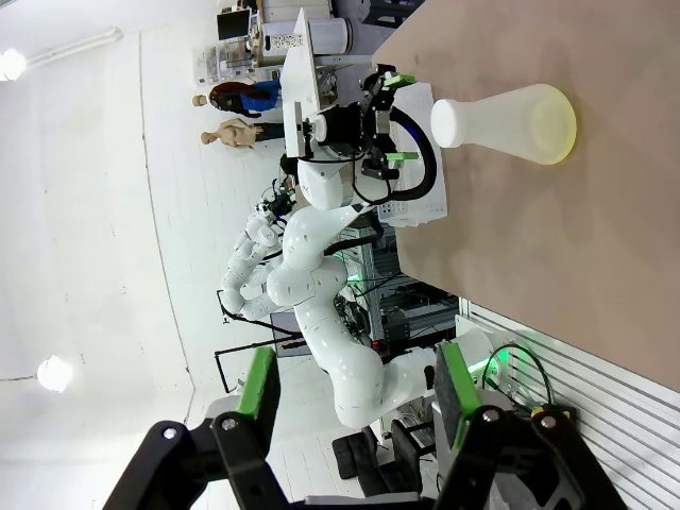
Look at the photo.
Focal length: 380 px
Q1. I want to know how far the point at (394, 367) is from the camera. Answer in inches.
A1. around 33.0 in

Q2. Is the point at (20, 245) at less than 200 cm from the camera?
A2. no

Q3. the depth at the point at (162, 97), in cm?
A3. around 389.8 cm

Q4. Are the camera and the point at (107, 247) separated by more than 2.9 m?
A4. yes

